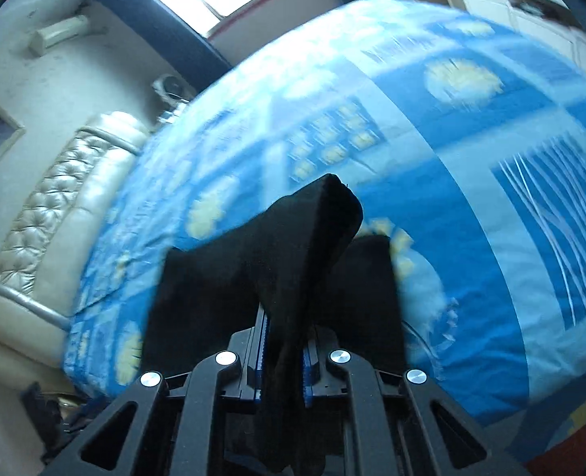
1. checking depth order, pixel (141,144) or pixel (342,274) nearer the camera?
a) pixel (141,144)
b) pixel (342,274)
b)
2. Guess how far pixel (102,352) is from the lens.
a) 17.8 inches
b) 8.9 inches
a)
3. What's the depth to pixel (154,173)?
a) 17.7 inches
b) 36.2 inches
b)
4. What's the 3D distance pixel (102,352) to pixel (283,69)?
a) 24.0 inches
b) 38.9 inches
b)
